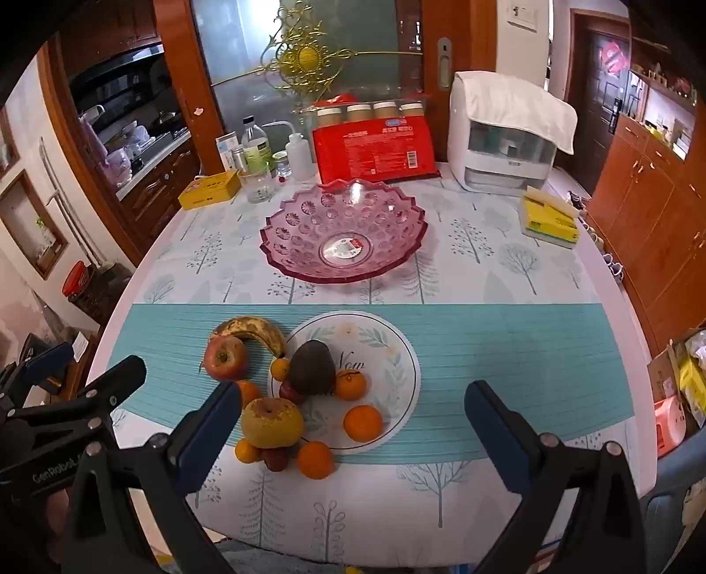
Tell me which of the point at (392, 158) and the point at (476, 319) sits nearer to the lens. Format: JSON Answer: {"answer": "point at (476, 319)"}
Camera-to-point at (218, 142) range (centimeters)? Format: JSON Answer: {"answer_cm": 64.4}
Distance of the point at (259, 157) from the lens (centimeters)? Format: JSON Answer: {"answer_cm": 62.8}
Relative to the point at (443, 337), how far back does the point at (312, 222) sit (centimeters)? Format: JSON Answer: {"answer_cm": 13.9}
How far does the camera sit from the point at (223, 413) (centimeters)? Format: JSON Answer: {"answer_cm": 9.6}
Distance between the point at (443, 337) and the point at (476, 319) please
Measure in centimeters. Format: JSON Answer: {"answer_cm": 6.4}
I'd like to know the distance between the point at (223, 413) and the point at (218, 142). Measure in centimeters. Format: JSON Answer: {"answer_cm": 85.2}
